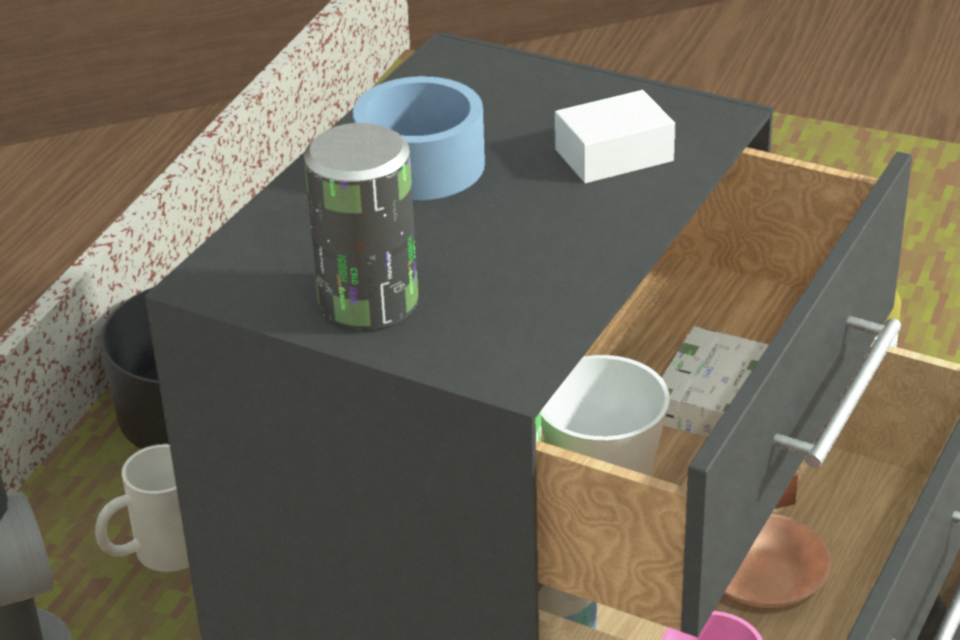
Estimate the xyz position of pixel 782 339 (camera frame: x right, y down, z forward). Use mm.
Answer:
(195, 13, 1250)

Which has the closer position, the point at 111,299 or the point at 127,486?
the point at 127,486

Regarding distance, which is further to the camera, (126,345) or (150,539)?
(126,345)

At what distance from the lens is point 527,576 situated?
1265 millimetres

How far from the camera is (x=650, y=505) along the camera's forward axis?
1.19 m

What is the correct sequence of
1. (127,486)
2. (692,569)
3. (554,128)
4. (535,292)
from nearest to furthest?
1. (692,569)
2. (535,292)
3. (554,128)
4. (127,486)

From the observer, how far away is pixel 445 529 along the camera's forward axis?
4.196 ft

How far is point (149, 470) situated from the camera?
1739 millimetres

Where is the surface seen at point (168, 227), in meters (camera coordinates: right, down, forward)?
(-0.322, -0.096, 2.001)

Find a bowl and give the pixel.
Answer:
(782, 565)

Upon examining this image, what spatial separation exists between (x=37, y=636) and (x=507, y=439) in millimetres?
579

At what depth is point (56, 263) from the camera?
358.0 cm

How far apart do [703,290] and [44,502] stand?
677mm

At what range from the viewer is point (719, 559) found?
1229 millimetres

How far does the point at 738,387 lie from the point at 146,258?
2.596ft

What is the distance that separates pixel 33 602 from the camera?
1.59 meters

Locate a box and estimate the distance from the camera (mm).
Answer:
(614, 136), 1380 mm

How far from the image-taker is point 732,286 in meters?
1.53

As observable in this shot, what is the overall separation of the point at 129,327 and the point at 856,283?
0.82 meters
